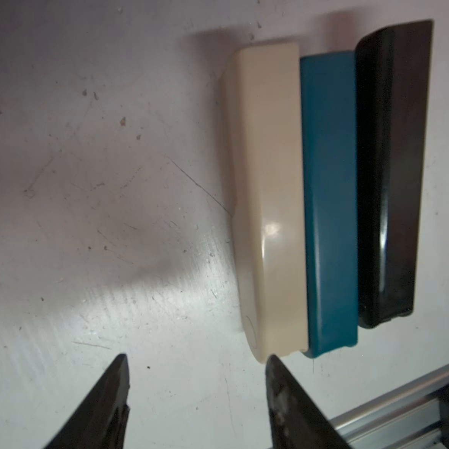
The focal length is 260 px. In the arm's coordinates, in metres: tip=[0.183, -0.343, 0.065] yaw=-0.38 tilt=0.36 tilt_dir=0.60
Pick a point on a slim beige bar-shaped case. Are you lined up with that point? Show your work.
Slim beige bar-shaped case: at (263, 69)
Where the gripper would land: (174, 303)
Gap right in the image ≈ 0.030 m
Gap up in the image ≈ 0.105 m
Image right, in the arm's axes = (cos(yaw), sin(yaw)) = (cos(-0.38), sin(-0.38)) = (0.929, -0.371)
Image up, in the arm's axes = (-sin(yaw), cos(yaw)) = (0.371, 0.929)
Move = gap right · image right + gap up · image up = 0.030 · (0.929, -0.371) + 0.105 · (0.371, 0.929) = (0.067, 0.086) m
New position = tip + move = (0.183, -0.343) + (0.067, 0.086) = (0.250, -0.257) m
Length of the move = √(0.067² + 0.086²) = 0.109 m
Lined up (within 0.02 m)? 0.109 ≥ 0.02, so no
